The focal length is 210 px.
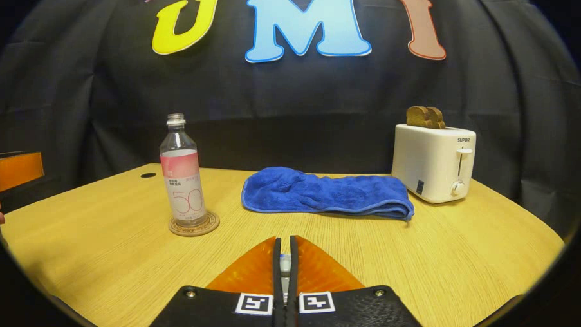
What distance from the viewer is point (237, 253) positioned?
0.770 ft

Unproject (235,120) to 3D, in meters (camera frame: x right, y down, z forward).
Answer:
(-0.158, -0.139, 0.559)

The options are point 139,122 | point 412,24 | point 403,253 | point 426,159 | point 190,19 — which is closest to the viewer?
point 403,253

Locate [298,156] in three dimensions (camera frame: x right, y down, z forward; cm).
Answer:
(2.3, -2.1, 56.2)

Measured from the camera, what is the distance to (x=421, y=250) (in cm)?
20.3

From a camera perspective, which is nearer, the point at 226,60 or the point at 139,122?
the point at 226,60

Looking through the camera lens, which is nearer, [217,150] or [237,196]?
[237,196]

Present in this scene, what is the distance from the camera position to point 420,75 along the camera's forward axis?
43.9cm

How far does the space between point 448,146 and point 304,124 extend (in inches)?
14.14

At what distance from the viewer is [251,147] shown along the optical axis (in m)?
0.578

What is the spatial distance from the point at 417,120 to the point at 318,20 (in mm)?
402

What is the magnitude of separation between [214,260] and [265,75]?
0.502m

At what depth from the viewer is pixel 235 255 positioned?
230 mm

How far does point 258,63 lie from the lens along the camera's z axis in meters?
0.501

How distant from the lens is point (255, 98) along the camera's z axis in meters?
0.532

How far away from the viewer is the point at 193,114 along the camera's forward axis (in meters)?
0.575

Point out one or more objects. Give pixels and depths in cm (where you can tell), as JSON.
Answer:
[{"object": "wooden table", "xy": [450, 261]}, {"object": "white toaster", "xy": [433, 162], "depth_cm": 30.8}, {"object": "folded blue towel", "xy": [327, 193], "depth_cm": 37.5}]

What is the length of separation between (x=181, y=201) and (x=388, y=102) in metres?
0.531
